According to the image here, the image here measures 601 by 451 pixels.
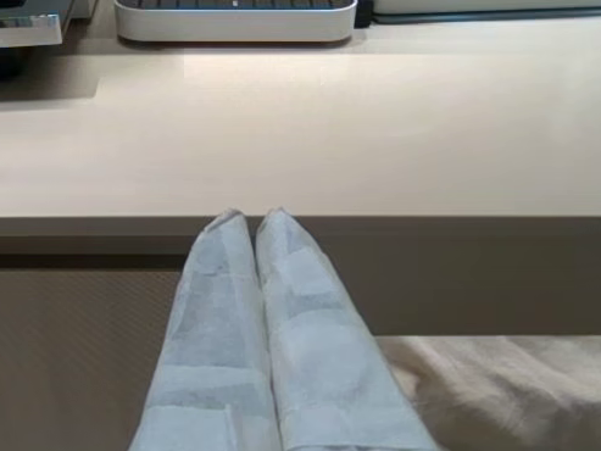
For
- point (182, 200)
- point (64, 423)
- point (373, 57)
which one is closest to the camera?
point (182, 200)

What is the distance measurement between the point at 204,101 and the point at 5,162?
0.149 m

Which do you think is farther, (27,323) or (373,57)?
(373,57)

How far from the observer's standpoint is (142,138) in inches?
20.31

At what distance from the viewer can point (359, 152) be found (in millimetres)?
520

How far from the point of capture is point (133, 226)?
0.447 metres

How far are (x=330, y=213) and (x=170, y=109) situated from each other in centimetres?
15.6

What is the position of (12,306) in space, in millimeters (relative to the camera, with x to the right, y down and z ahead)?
(-178, 49, 467)

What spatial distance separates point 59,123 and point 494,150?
0.935 ft

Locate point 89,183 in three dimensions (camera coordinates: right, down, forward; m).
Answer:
(-0.128, -0.026, 0.469)

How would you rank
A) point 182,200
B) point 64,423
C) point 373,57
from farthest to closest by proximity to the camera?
1. point 373,57
2. point 64,423
3. point 182,200

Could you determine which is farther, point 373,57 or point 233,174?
point 373,57

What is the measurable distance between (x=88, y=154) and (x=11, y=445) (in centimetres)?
22.7

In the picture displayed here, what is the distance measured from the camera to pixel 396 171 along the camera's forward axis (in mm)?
504

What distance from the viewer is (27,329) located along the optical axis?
1.576 feet

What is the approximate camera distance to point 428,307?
0.517 meters

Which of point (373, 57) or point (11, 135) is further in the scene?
point (373, 57)

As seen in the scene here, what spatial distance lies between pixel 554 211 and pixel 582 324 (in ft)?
0.324

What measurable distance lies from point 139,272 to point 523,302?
0.242m

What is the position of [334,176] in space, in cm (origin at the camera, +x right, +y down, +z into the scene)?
(1.8, -3.0, 49.4)

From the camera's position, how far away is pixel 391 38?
66.7 cm

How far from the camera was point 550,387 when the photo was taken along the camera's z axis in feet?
2.660

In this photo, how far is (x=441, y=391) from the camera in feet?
2.599
